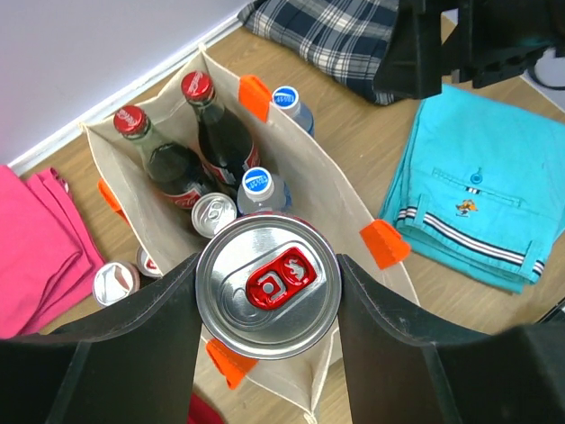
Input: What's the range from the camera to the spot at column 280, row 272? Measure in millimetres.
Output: Approximately 118 millimetres
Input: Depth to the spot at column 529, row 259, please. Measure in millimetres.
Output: Approximately 463 millimetres
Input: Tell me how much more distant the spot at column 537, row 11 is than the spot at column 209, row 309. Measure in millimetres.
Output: Approximately 70 millimetres
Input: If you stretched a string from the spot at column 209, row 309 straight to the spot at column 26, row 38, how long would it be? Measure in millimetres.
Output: Approximately 584 millimetres
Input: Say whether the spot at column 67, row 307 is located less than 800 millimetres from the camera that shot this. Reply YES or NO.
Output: YES
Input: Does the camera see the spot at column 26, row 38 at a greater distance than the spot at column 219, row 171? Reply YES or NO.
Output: YES
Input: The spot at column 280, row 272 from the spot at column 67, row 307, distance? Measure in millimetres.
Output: Approximately 556 millimetres
